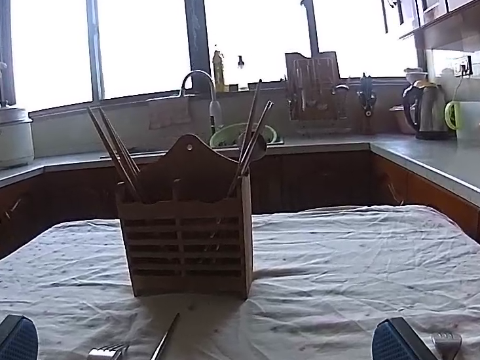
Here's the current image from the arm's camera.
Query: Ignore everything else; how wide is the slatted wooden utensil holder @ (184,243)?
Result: approx. 15.1 centimeters
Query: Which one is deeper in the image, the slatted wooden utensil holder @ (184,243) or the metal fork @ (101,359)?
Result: the slatted wooden utensil holder
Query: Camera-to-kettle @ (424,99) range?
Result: approx. 144.8 centimeters
